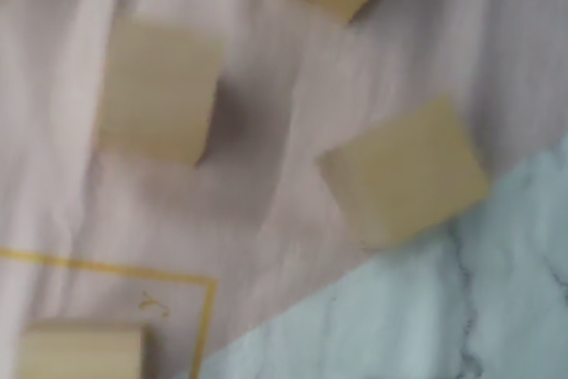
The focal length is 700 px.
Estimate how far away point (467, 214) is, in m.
0.429
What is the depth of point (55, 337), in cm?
35.0
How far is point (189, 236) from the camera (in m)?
0.414
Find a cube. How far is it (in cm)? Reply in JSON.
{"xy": [164, 58], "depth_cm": 36.0}
